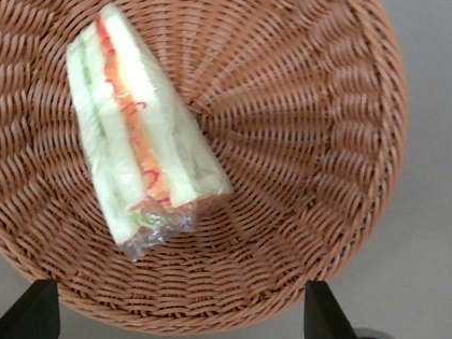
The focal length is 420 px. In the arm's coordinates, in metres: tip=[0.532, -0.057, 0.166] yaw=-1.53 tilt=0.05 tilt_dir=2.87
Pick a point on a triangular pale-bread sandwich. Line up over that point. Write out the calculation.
Triangular pale-bread sandwich: at (140, 145)
Going straight down, the gripper lands at: (202, 174)
Error right in the image ≈ -0.026 m
Error up in the image ≈ 0.045 m
Image right, in the arm's axes = (cos(yaw), sin(yaw)) = (cos(-1.53), sin(-1.53)) = (0.041, -0.999)
Image up, in the arm's axes = (-sin(yaw), cos(yaw)) = (0.999, 0.041)
Move = error right × image right + error up × image up = -0.026 × (0.041, -0.999) + 0.045 × (0.999, 0.041) = (0.044, 0.028) m
Goal = tip + move = (0.532, -0.057) + (0.044, 0.028) = (0.576, -0.029) m
Length of the move = √(0.044² + 0.028²) = 0.052 m
Lined up already (within 0.02 m)? 0.052 ≥ 0.02, so no
